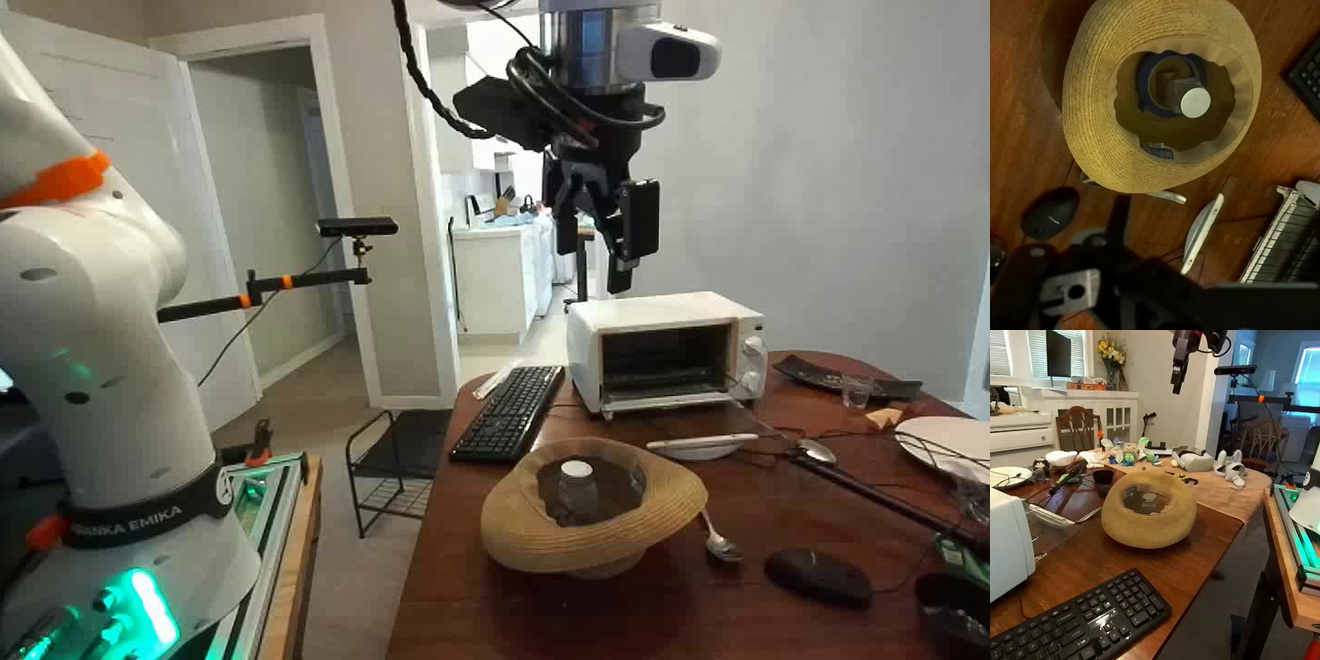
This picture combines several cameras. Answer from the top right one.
Find the true width of the mouse at pixel 1050,214. Answer in inches. No need to be exact. Just the number.
3
So how long's the mouse at pixel 1050,214, in inches? No need to be exact. Just the number.
4
Distance of the mouse at pixel 1050,214 relative to the white lid at pixel 1195,102, in inches? No need to be exact. Just the number.
11
depth check: the white lid at pixel 1195,102 vs the mouse at pixel 1050,214, which is farther
mouse
Tell me if the white lid at pixel 1195,102 is wider than 1 inch.
Yes.
